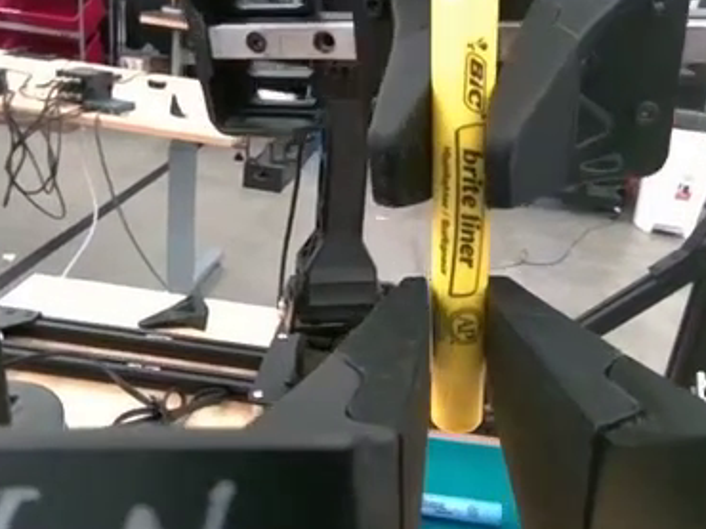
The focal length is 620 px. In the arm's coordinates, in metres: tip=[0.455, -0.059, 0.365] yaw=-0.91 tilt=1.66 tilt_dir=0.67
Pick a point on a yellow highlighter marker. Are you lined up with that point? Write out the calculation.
Yellow highlighter marker: at (458, 140)
Spot straight below the gripper: (460, 310)
Gap right in the image ≈ -0.008 m
Gap up in the image ≈ -0.013 m (measured parallel to the ground, though from here the point appears above the landing spot)
Image right, in the arm's axes = (cos(yaw), sin(yaw)) = (cos(-0.91), sin(-0.91)) = (0.614, -0.790)
Image up, in the arm's axes = (-sin(yaw), cos(yaw)) = (0.790, 0.614)
Move = gap right × image right + gap up × image up = -0.008 × (0.614, -0.790) + (-0.013) × (0.790, 0.614) = (-0.015, -0.002) m
Goal = tip + move = (0.455, -0.059) + (-0.015, -0.002) = (0.440, -0.061) m
Distance to move = √((-0.015)² + (-0.002)²) = 0.015 m
Lined up (within 0.02 m)? 0.015 < 0.02, so yes
